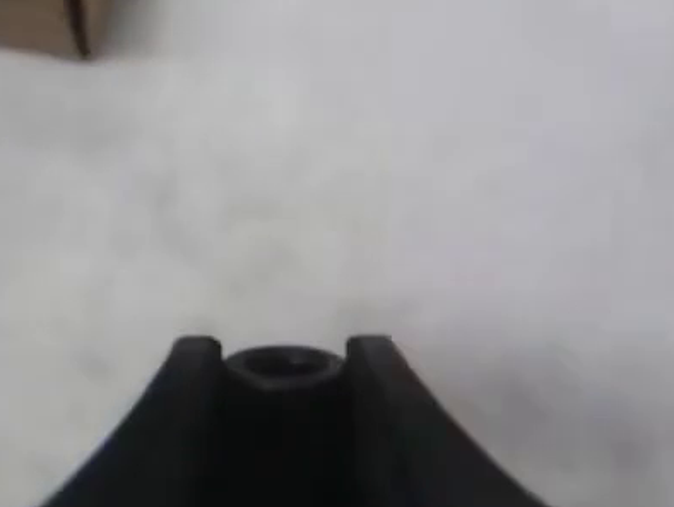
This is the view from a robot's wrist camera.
Give me the difference in range between the spot at pixel (461, 132) and the black cylindrical sleeve located at (284, 417), the first being farther. Use cm.
About 14 centimeters.
quick q: the spot at pixel (579, 180) under 40 centimeters from the cam? Return a boolean.
True
What's the camera's distance to the spot at pixel (654, 72) in cm?
About 26 centimeters.
Estimate depth: the spot at pixel (158, 261). Use cm.
About 22 centimeters.
Give the depth of the spot at pixel (603, 362) relative to the camera. Use cm.
About 24 centimeters.
Where along the depth axis is the spot at pixel (310, 447), counting from the camera in cm?
About 10 centimeters.
Please verify whether the lens is less than 32 centimeters from the spot at pixel (474, 333). Return a boolean.
True
